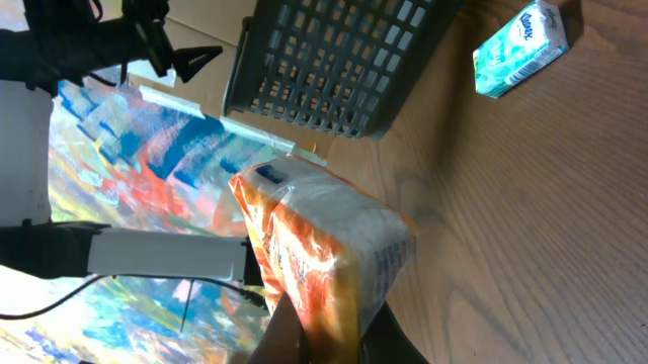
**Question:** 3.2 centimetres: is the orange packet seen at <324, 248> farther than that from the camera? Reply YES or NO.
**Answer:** YES.

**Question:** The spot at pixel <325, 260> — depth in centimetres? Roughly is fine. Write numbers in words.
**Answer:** Seven centimetres.

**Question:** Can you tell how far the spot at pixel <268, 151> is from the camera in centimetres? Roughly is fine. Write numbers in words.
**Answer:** One hundred four centimetres.

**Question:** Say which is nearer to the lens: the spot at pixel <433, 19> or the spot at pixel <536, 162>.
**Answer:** The spot at pixel <536, 162>.

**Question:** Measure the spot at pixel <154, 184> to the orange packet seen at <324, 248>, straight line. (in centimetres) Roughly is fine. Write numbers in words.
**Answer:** One hundred fifteen centimetres.

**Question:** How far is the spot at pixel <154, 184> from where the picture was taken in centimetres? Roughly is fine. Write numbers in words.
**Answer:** One hundred eight centimetres.

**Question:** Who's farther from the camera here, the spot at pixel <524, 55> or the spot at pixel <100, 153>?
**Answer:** The spot at pixel <100, 153>.

